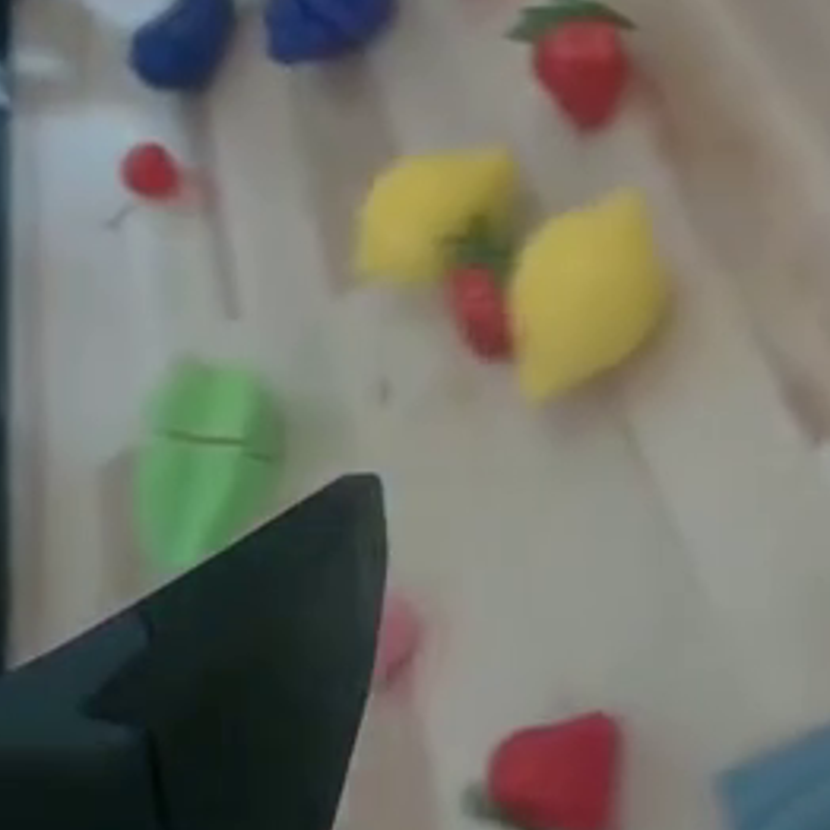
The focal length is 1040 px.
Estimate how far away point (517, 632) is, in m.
0.297
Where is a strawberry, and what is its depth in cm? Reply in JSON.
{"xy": [568, 26], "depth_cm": 34.3}
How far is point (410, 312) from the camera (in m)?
0.370
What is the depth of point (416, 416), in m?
0.349
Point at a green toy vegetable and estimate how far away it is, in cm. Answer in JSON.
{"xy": [210, 457], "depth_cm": 34.7}
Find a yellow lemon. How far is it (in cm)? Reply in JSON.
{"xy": [590, 289], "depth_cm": 28.6}
